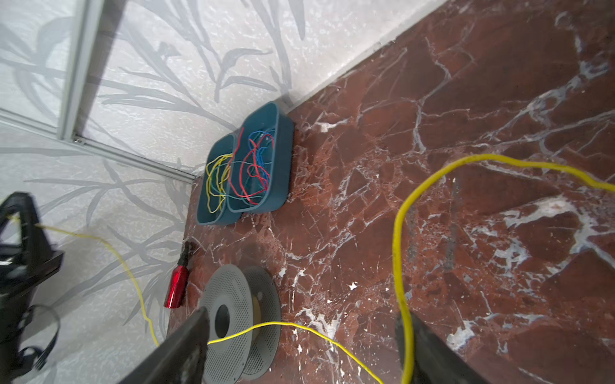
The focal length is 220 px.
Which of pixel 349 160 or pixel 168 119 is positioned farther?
pixel 168 119

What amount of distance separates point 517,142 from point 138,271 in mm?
1001

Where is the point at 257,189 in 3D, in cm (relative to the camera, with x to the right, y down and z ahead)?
(-10.8, -1.0, 55.3)

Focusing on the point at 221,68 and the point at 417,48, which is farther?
the point at 221,68

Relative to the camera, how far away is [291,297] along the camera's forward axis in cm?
40.4

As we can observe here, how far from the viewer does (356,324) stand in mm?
312

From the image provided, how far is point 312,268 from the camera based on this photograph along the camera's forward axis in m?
0.390

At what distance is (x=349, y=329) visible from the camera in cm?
31.8

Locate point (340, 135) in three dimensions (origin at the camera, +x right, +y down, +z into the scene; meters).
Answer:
(0.080, -0.107, 0.424)

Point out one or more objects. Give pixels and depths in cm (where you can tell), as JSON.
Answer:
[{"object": "grey spool", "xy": [232, 318], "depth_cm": 39.9}, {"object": "red spray bottle", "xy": [177, 286], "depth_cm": 68.1}, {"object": "cable", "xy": [398, 232]}]

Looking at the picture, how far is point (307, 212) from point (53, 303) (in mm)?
756

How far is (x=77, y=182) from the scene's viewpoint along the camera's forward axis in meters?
0.690

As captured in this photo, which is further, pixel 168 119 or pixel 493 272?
pixel 168 119

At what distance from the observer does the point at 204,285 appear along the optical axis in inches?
24.77

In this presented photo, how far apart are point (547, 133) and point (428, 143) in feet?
0.367

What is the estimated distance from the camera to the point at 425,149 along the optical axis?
1.018 feet

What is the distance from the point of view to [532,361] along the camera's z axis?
19.9 cm

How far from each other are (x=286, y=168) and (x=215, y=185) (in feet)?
1.006
